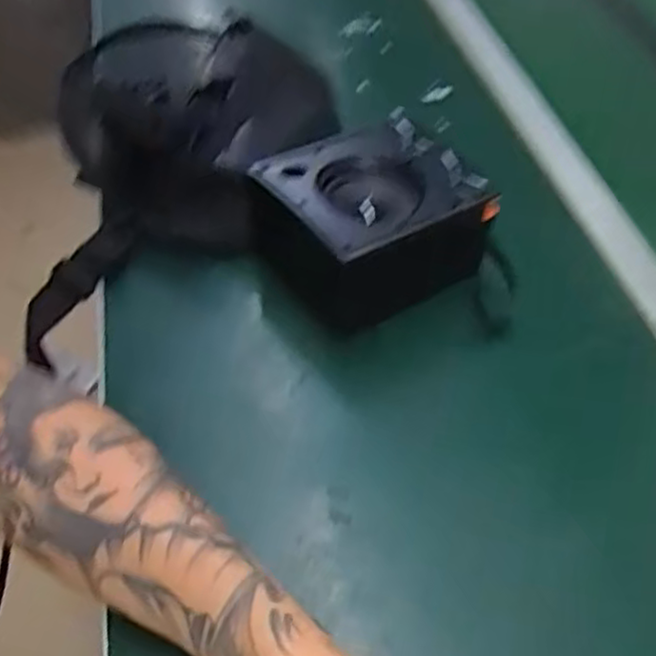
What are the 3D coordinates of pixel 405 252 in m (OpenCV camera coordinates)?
(0.059, -0.055, 0.527)

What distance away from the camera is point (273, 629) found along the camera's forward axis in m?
0.296

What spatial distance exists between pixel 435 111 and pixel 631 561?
0.495 m

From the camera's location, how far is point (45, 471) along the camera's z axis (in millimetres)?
347

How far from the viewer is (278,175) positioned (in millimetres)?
505

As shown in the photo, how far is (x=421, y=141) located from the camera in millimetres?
534

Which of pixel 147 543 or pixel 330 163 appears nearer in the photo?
pixel 147 543

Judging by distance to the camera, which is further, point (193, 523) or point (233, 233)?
point (233, 233)

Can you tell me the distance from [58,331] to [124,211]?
106mm

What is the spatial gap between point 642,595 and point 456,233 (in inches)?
11.37

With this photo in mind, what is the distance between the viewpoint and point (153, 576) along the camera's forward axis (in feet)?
1.058

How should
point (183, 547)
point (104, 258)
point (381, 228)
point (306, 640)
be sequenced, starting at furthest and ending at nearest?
point (104, 258), point (381, 228), point (183, 547), point (306, 640)

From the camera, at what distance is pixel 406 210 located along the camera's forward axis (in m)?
0.497

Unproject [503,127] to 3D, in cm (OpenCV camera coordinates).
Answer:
(18.3, -20.5, 72.8)

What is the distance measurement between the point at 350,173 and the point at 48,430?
0.923ft

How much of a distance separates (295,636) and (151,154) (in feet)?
1.241

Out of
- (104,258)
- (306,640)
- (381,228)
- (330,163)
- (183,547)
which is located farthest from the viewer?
(104,258)

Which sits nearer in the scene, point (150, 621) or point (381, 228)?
point (150, 621)

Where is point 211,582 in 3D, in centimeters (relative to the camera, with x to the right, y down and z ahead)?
(-5.3, 11.8, 31.6)

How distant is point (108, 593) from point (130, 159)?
33.7cm

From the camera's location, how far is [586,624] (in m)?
0.481

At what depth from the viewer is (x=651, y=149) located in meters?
1.790

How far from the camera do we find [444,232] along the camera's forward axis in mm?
513
